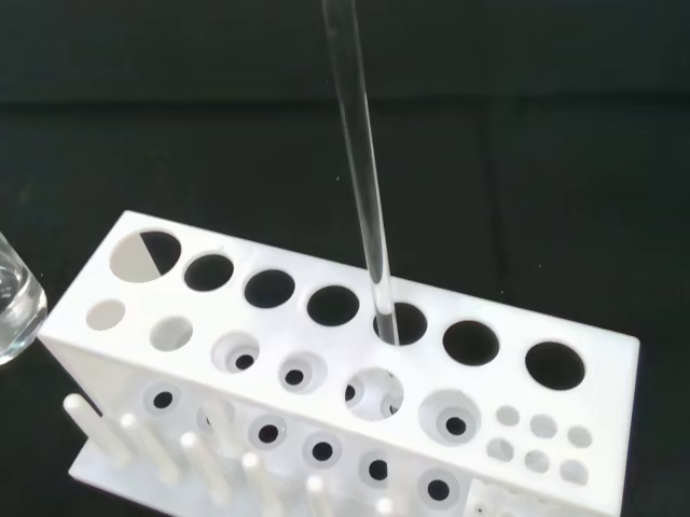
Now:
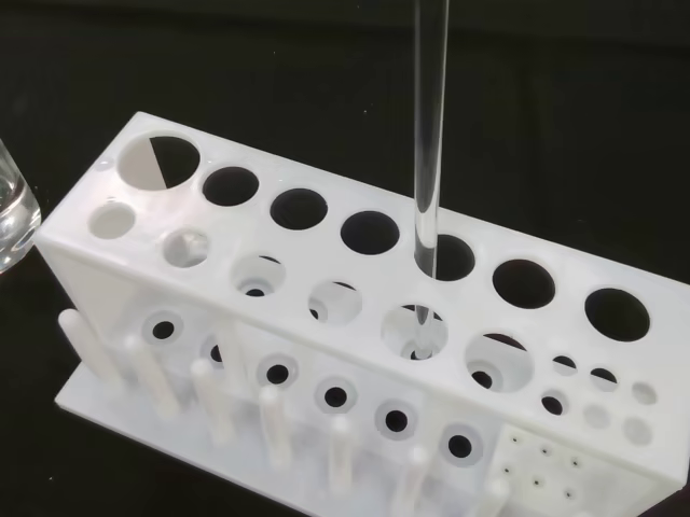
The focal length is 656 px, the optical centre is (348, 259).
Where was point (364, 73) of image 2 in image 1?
[336, 141]
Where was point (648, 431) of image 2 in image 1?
[585, 471]
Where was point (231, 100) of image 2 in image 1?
[215, 177]
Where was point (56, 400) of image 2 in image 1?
[70, 471]
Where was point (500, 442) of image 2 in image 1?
[473, 484]
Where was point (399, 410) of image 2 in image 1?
[381, 460]
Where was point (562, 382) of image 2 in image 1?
[506, 432]
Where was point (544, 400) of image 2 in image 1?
[491, 449]
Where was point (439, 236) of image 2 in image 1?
[394, 303]
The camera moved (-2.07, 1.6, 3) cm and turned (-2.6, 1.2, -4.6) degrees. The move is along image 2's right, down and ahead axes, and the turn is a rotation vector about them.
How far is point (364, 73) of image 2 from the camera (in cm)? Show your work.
Same point in image 1: (336, 141)
Lens distortion: small
Without the rotation = (336, 141) rotated by (2.6, -1.2, 4.6) degrees = (333, 109)
Parallax in y = 109 - 73 = 36 px
Pixels from centre = 109 - 259 = -150 px
Depth = (focal length * move down - pixels from centre * move ahead) / parallax = (656 * 1.6 - (-150) * 3) / 36 = (1049.6 - (-450)) / 36 = 1499.6 / 36 = 41.7 cm
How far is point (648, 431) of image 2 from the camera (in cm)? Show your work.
Same point in image 1: (585, 471)
Lens distortion: small
Without the rotation = (585, 471) rotated by (2.6, -1.2, 4.6) degrees = (550, 455)
Parallax in x = 550 - 648 = -98 px
Pixels from centre = 550 - 348 = 202 px
Depth = (focal length * move right - pixels from centre * move ahead) / parallax = (656 * (-2.07) - 202 * 3) / (-98) = (-1357.92 - 606) / (-98) = -1963.92 / (-98) = 20.0 cm
